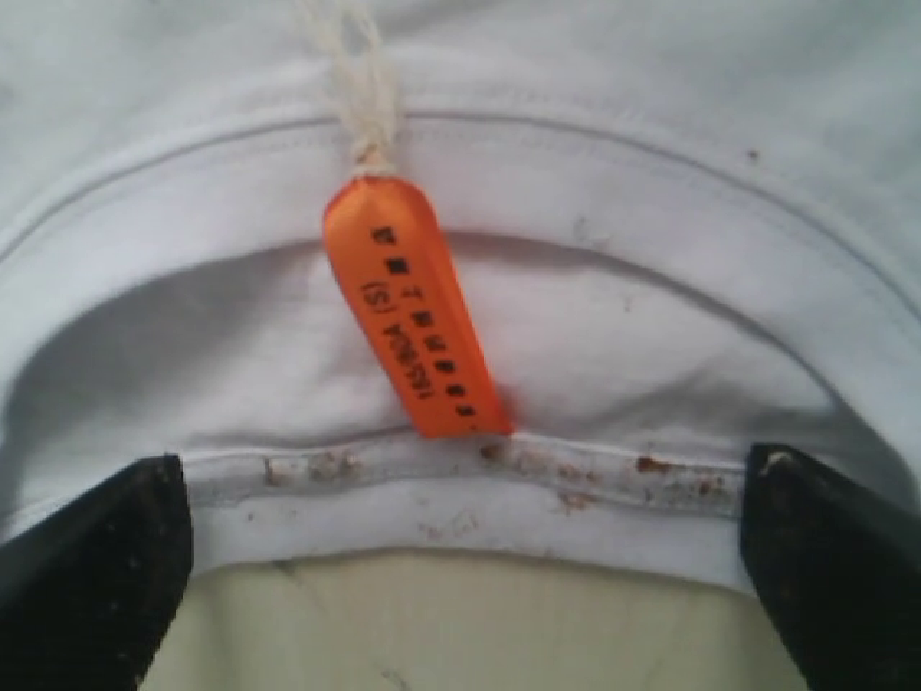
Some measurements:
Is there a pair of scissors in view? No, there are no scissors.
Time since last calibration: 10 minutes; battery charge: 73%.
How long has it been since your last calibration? 10 minutes
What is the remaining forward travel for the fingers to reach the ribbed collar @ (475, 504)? around 0.9 centimetres
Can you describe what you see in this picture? The neckline of a white garment with reddish-brown stains and an orange tag with printed black characters lies between two dark gripper fingers.
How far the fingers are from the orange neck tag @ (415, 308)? around 3.8 centimetres
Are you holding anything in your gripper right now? Nothing clearly held; the fingers are apart.
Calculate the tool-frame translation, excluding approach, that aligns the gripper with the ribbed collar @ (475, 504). right by 0.2 centimetres and down by 0.7 centimetres
